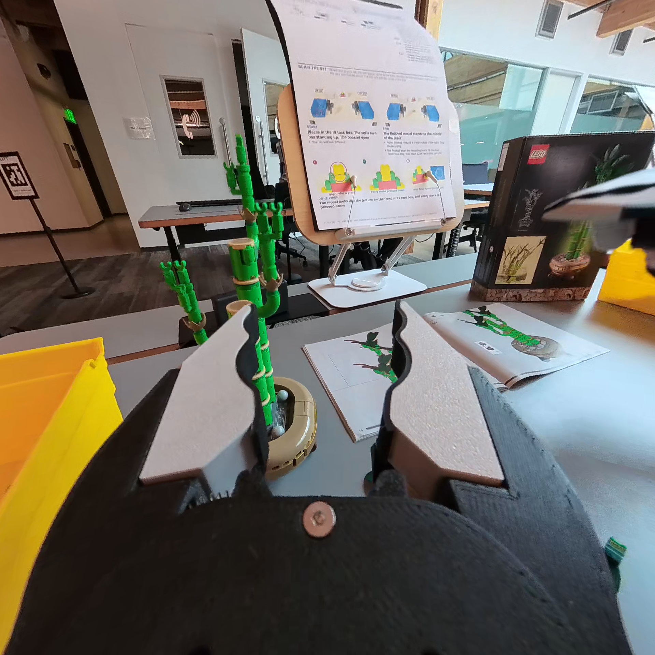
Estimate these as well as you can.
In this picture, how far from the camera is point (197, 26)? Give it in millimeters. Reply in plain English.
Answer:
The distance between the lens and point (197, 26) is 3185 millimeters.
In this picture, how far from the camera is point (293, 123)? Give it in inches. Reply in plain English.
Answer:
Looking through the camera, point (293, 123) is about 16.0 inches away.
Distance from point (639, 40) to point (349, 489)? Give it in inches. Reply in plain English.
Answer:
The segment joining point (349, 489) and point (639, 40) has a length of 359.7 inches.
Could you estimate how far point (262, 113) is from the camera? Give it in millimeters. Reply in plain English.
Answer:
Relative to the camera, point (262, 113) sits at a depth of 3589 millimeters.
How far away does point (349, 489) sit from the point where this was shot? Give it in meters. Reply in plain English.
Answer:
Point (349, 489) appears at a camera distance of 0.222 meters.
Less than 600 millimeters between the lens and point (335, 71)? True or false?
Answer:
True
